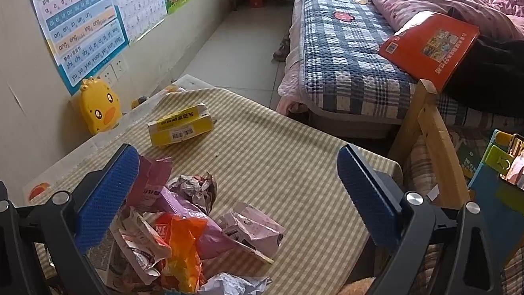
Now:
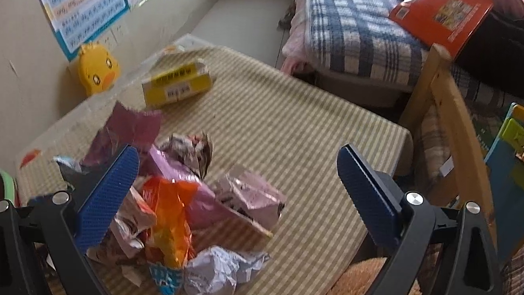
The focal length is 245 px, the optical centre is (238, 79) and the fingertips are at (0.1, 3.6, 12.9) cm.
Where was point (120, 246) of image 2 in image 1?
[137, 274]
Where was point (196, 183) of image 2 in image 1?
[204, 219]
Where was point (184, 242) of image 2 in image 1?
[195, 270]
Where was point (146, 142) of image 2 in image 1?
[158, 185]
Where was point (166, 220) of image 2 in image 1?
[179, 252]
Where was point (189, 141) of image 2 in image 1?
[196, 181]
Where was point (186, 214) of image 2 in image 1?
[196, 246]
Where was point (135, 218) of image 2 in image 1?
[151, 250]
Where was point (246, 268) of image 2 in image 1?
[252, 291]
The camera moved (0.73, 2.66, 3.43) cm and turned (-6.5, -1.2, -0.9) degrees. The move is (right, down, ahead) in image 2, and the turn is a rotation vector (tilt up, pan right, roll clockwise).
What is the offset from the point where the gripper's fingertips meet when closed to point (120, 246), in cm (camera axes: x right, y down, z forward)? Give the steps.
Match in image 1: (137, 274)
Lens distortion: too large to triangulate
Estimated depth ≈ 18.2 cm
Right of the camera ≈ -11.9 cm
Down from the camera ≈ 16.7 cm
Offset = (right, down, depth) − fingertips = (-11.9, 16.7, 18.2) − (0.1, 3.6, 12.9) = (-12.0, 13.1, 5.3) cm
Would closing now pinch that exact spot? no
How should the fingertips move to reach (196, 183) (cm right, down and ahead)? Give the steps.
Match in image 1: (204, 219)
Lens distortion: too large to triangulate
Estimated depth ≈ 24.3 cm
Right of the camera ≈ -4.5 cm
Down from the camera ≈ 11.1 cm
Offset = (right, down, depth) − fingertips = (-4.5, 11.1, 24.3) − (0.1, 3.6, 12.9) = (-4.6, 7.5, 11.4) cm
Would closing now pinch that exact spot? no
